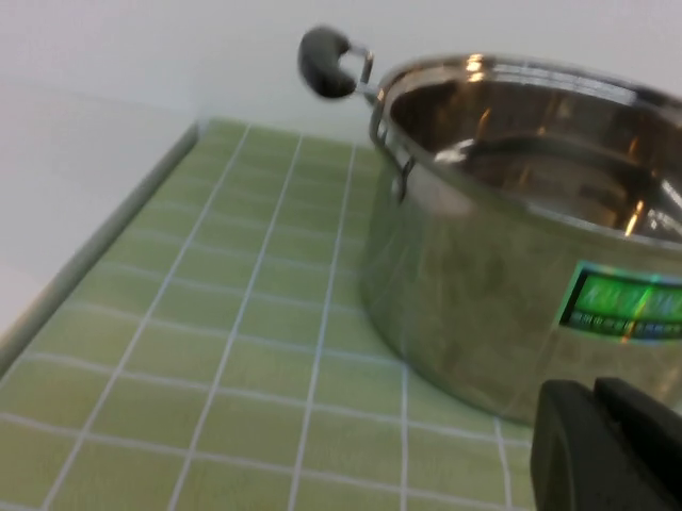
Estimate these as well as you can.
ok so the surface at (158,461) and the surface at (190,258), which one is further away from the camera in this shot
The farther one is the surface at (190,258).

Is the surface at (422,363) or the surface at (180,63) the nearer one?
The surface at (422,363) is closer.

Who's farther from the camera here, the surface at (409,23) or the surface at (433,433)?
The surface at (409,23) is the farther one.

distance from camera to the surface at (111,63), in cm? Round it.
I'd estimate 58 cm.

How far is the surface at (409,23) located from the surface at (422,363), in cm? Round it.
Around 31 cm, point to point.

